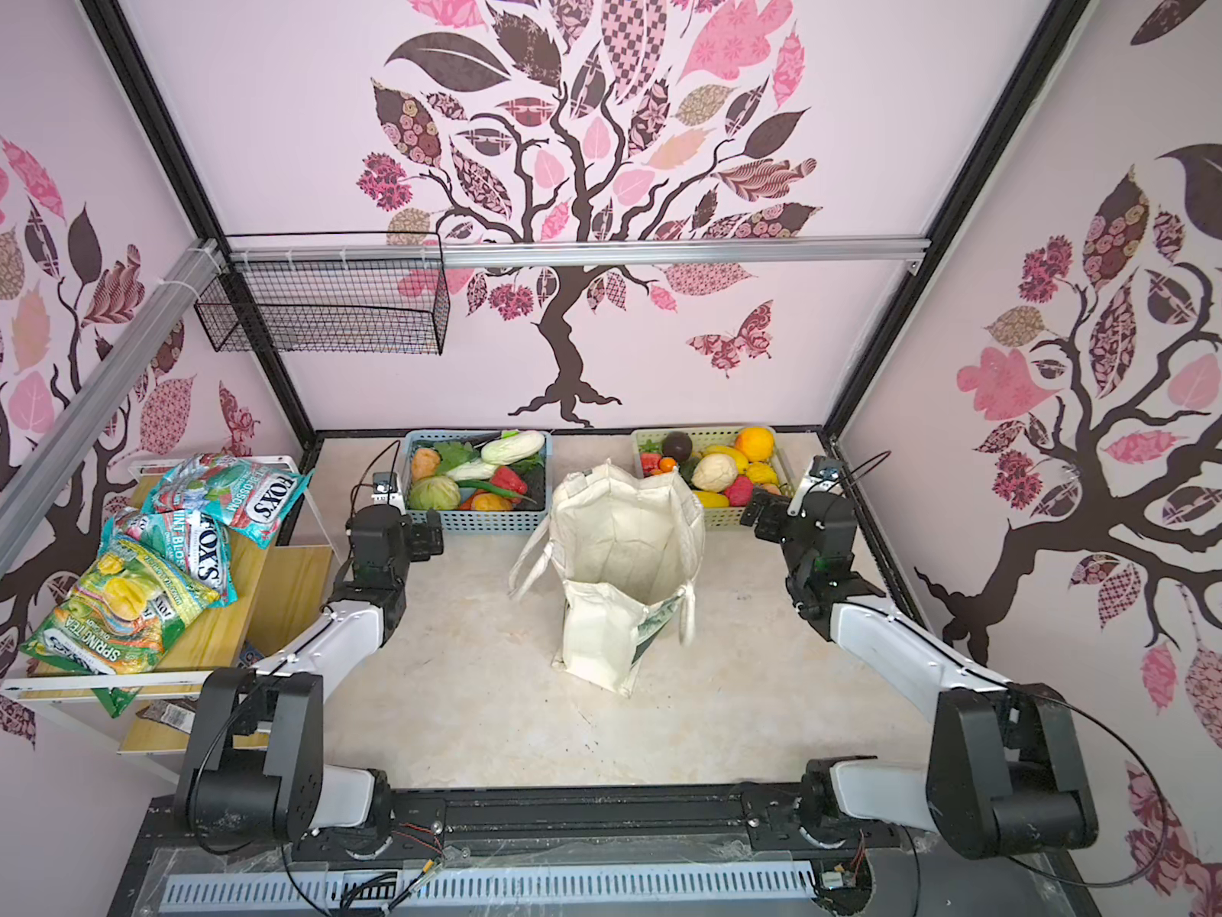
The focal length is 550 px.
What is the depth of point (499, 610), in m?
0.965
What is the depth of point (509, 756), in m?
0.819
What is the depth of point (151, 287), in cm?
78.7
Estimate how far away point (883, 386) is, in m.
1.133
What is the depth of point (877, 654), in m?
0.565
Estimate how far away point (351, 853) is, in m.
0.723
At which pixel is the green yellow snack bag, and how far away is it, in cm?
(133, 597), 55.0 cm
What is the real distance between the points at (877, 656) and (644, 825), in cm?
41.2
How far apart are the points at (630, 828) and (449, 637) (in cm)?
39.3
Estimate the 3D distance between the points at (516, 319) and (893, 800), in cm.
91.3
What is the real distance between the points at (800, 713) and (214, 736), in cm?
79.5
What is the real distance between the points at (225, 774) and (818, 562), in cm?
64.4
